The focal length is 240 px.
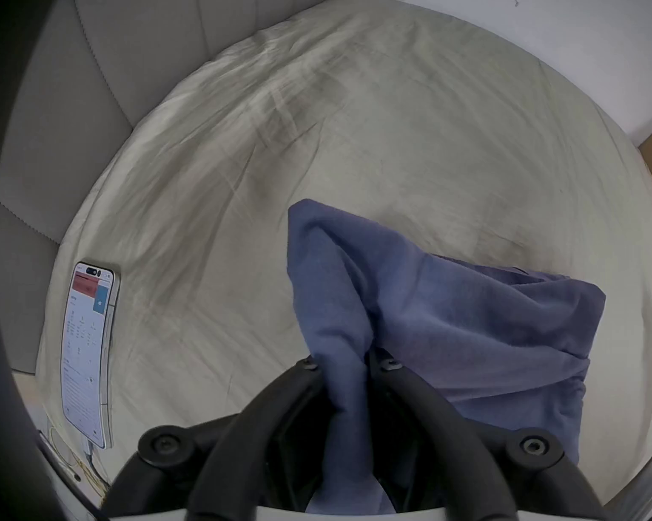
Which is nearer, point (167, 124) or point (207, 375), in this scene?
point (207, 375)

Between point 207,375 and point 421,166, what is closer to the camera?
point 207,375

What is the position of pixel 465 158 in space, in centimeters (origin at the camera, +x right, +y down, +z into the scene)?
(14.3, -10.6, 20.6)

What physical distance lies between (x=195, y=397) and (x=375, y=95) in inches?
13.41

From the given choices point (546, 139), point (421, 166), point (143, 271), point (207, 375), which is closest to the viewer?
point (207, 375)

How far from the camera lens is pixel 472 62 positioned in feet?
0.972

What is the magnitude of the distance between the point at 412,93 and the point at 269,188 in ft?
0.719

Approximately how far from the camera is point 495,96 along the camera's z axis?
256 mm

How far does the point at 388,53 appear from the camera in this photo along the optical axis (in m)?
0.279

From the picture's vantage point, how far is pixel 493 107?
0.799 feet

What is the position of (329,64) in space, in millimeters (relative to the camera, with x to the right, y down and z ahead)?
(-2, -267, 258)

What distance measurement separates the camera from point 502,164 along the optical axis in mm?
207

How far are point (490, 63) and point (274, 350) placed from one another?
24.65 inches

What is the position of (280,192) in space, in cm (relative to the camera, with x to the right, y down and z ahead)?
(-3.8, -5.5, 19.1)

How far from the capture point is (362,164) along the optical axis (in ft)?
0.657

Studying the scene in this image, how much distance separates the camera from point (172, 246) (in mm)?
175

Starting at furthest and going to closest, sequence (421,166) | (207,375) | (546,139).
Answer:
(546,139), (421,166), (207,375)

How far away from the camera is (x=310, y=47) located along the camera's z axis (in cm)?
27.9

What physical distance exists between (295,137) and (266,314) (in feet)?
0.529

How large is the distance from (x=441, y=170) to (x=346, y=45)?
288 mm

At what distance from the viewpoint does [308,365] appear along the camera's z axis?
93 millimetres

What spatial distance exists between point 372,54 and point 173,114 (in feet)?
0.976

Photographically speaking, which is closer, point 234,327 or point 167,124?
point 234,327
